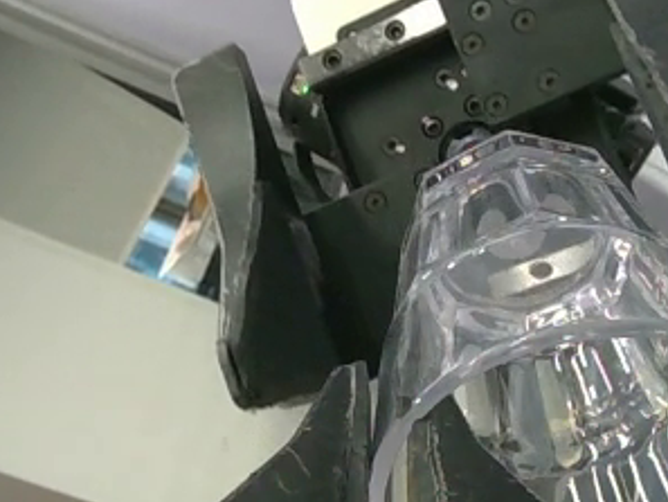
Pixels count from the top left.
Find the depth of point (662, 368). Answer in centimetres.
15.2 cm
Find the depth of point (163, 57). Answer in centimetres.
82.9 cm
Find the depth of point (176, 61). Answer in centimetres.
83.1 cm
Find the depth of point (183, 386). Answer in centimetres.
285.7 cm
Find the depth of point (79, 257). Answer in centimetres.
305.4 cm
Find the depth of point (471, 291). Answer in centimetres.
13.8 cm
